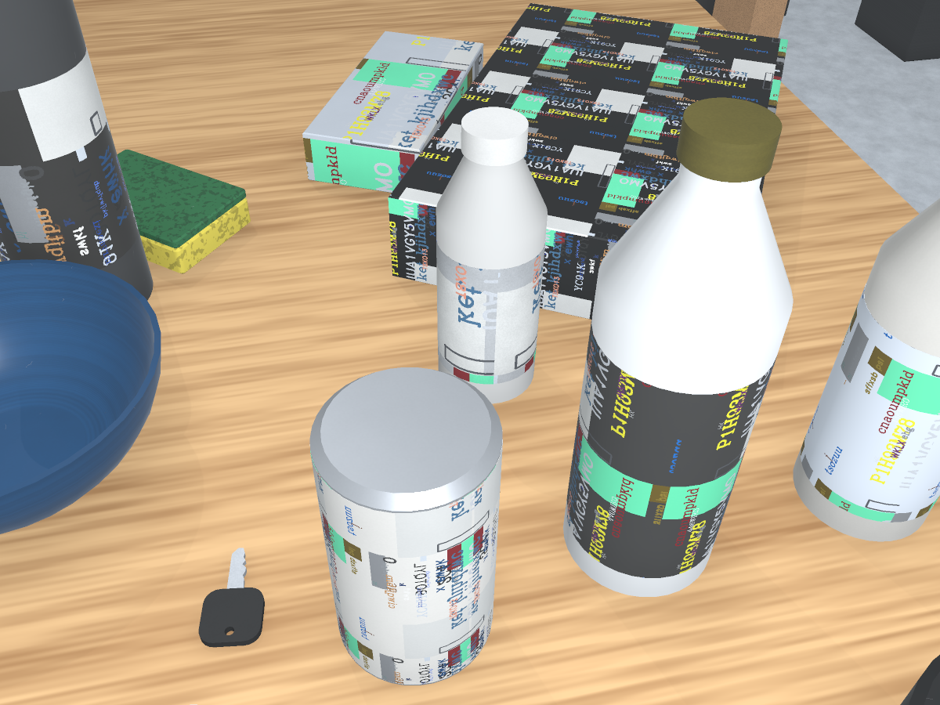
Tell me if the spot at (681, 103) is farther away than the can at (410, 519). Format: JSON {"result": true}
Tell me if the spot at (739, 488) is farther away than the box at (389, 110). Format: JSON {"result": false}
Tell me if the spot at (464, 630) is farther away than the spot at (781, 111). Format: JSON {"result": false}
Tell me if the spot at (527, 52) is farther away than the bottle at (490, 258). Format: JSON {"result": true}
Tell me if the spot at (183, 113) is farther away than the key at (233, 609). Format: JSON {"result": true}
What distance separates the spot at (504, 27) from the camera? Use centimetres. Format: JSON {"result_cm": 84.7}
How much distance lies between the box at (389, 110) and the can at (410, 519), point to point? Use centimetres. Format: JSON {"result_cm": 42.6}
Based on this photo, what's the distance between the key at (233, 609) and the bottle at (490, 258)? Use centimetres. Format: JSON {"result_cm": 19.3}
